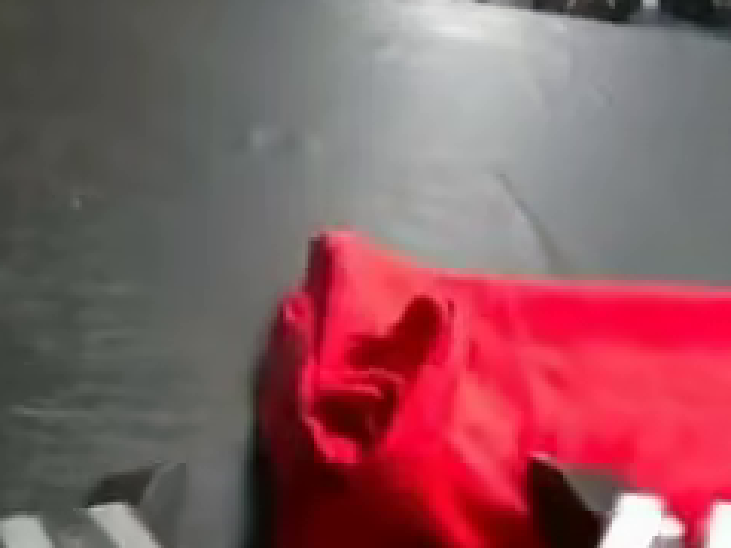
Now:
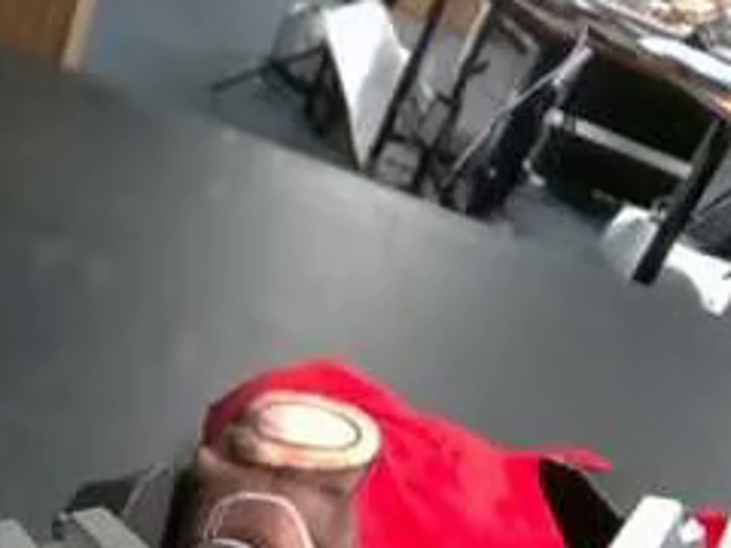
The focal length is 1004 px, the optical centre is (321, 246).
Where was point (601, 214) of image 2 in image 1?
[727, 22]
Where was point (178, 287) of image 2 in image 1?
[392, 148]
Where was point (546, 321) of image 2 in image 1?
out of view
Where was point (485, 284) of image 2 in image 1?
[687, 91]
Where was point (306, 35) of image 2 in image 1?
out of view
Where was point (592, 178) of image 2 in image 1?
out of view
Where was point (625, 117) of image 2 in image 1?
out of view
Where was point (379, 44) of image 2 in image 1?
out of view
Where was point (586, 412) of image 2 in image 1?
out of view
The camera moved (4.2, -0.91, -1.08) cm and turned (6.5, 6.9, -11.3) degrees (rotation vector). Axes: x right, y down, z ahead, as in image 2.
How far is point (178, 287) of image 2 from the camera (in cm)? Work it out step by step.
Match in image 1: (392, 148)
Lens distortion: small
With the camera's turn undone = (392, 148) rotated by (-6.5, -6.9, 11.3) degrees = (278, 266)
Shift in x = 278 − 178 = 100 px
Pixels from centre = 278 − 321 = -43 px
Depth = (focal length × move right − pixels from centre × move ahead) ÷ shift = (1004 × 4.2 − (-43) × (-1.08)) ÷ 100 = (4216.8 − 46.44) ÷ 100 = 4170.36 ÷ 100 = 41.7 cm
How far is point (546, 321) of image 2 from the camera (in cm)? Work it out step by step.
Match in image 1: out of view, so can't triangulate
Depth by eye ≈ 54.1 cm
